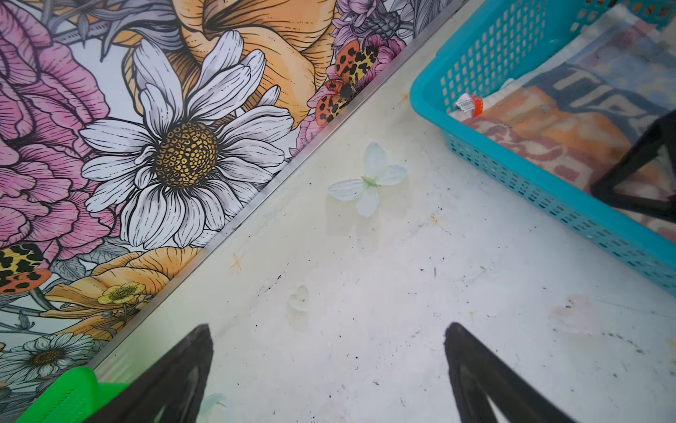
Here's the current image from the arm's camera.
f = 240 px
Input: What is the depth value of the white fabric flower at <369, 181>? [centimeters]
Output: That's 35.6 centimeters.
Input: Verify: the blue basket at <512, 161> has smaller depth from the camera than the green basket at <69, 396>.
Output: Yes
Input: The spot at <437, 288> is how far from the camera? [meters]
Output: Around 0.273 meters.
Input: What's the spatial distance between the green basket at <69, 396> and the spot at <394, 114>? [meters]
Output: The distance is about 0.617 meters.
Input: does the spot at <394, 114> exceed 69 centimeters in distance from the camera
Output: No
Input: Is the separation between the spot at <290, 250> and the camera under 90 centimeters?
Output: Yes
